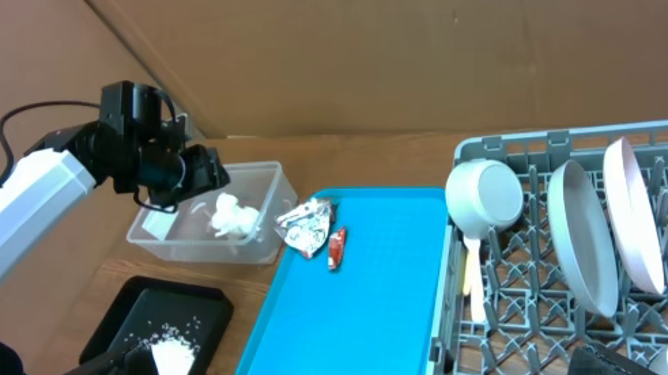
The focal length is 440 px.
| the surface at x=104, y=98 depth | 57.8 centimeters |
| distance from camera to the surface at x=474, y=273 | 61.3 centimeters |
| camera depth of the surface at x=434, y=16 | 68.5 centimeters |
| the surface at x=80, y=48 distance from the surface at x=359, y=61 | 64.0 centimeters |
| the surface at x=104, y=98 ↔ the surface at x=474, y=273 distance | 54.4 centimeters |
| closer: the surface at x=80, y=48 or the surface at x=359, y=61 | the surface at x=359, y=61 |
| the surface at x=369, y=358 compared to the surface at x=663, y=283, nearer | the surface at x=663, y=283 |
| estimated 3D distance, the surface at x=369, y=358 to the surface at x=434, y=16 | 52.8 centimeters |
